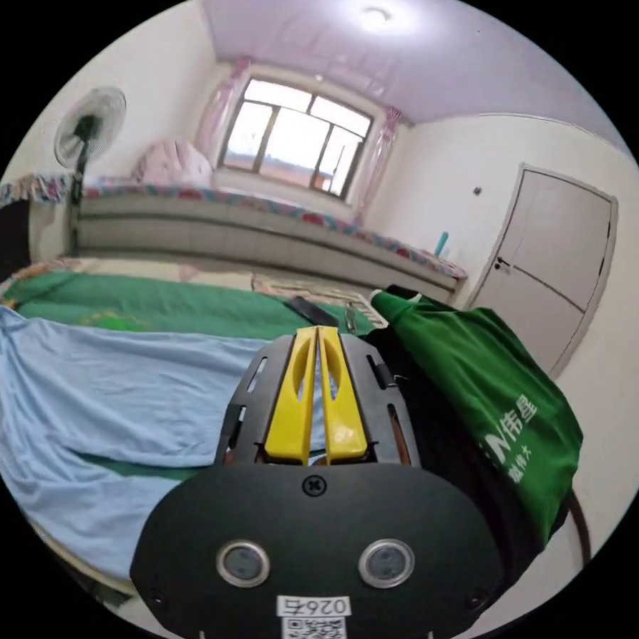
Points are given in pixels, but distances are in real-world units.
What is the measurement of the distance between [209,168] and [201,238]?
6.835 feet

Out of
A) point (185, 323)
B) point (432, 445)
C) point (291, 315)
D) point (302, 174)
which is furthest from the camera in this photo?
point (302, 174)

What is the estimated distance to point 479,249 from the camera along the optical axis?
1.727m

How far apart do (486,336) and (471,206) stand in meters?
2.466

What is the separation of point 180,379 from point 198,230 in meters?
1.247

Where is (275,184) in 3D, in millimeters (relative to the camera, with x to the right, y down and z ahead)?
(-715, -2223, 2868)

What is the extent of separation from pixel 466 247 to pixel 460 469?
2500mm

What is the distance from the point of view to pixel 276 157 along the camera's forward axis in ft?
8.925

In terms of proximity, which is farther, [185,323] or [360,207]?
[360,207]

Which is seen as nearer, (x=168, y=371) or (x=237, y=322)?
(x=168, y=371)

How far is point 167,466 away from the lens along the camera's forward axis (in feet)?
0.646

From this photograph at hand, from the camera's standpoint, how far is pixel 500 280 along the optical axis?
1549mm

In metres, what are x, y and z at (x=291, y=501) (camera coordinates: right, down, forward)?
(-0.007, 0.046, 0.037)

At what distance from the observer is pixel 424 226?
8.003 feet

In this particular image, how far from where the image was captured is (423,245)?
2.471m

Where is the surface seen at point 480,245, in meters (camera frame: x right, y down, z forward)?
(1.748, -0.835, 1.706)

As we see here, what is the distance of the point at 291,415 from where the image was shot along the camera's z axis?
6.8 cm

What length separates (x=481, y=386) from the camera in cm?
22.5

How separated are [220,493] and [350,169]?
4153 millimetres

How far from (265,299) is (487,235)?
2.352 metres

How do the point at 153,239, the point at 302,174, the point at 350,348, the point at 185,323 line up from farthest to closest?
the point at 302,174 → the point at 153,239 → the point at 185,323 → the point at 350,348

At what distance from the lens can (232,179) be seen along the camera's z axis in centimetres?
261.3

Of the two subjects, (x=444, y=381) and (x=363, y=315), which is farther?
(x=363, y=315)
